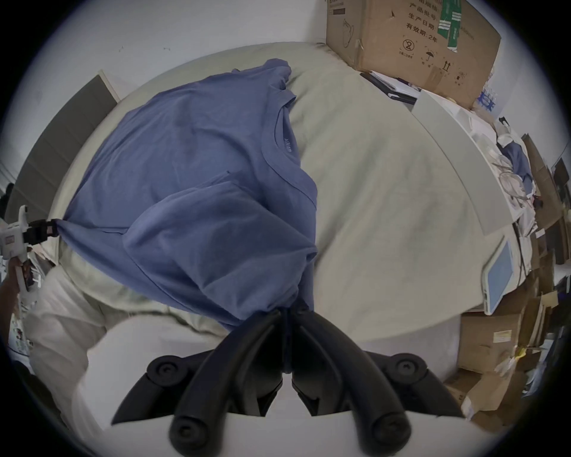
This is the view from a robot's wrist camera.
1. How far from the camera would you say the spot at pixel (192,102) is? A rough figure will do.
~23 centimeters
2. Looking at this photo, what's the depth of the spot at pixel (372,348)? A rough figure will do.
~11 centimeters
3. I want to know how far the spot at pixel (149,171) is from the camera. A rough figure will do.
~18 centimeters
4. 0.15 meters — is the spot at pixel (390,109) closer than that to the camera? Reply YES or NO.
NO
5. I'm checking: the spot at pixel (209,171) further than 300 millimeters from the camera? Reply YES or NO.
NO
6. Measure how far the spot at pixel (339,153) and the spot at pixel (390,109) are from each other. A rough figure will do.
~20 centimeters
